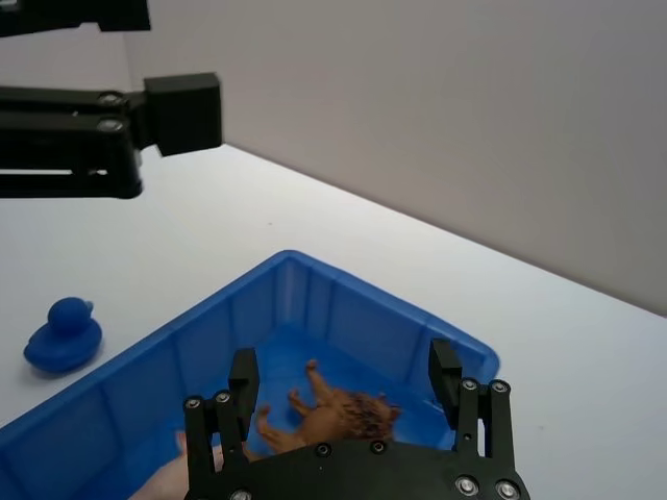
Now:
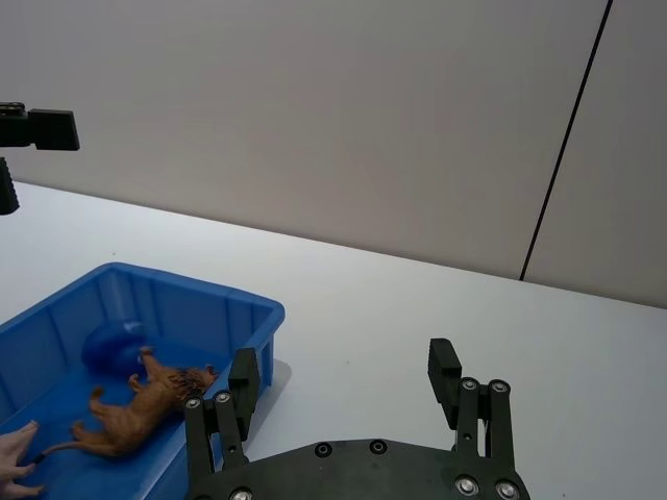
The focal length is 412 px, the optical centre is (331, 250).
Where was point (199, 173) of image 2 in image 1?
[367, 148]
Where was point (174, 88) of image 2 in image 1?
[362, 49]
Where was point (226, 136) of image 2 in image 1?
[409, 112]
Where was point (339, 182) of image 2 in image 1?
[539, 187]
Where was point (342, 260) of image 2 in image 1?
[523, 281]
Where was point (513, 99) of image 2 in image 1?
out of view
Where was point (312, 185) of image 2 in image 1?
[501, 185]
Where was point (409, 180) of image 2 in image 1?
[641, 201]
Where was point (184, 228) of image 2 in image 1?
[341, 207]
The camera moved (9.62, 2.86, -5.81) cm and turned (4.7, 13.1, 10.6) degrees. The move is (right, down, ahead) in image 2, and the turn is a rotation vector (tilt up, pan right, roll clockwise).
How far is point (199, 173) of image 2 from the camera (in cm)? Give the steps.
Match in image 1: (367, 148)
Lens distortion: small
Without the rotation = (367, 148) rotated by (-4.7, -13.1, -10.6) degrees = (257, 186)
Disparity in x = 257 - 199 = 58 px
Pixels from centre = 257 - 331 = -74 px
Depth = (focal length * move right - pixels from centre * move ahead) / disparity = (412 * 9.62 - (-74) * (-5.81)) / 58 = (3963.44 - 429.94) / 58 = 3533.5 / 58 = 60.9 cm
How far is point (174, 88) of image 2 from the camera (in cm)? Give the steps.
Match in image 1: (362, 49)
Lens distortion: small
Without the rotation = (362, 49) rotated by (-4.7, -13.1, -10.6) degrees = (234, 92)
Disparity in x = 234 - 174 = 60 px
Pixels from centre = 234 - 331 = -97 px
Depth = (focal length * move right - pixels from centre * move ahead) / disparity = (412 * 9.62 - (-97) * (-5.81)) / 60 = (3963.44 - 563.57) / 60 = 3399.87 / 60 = 56.7 cm
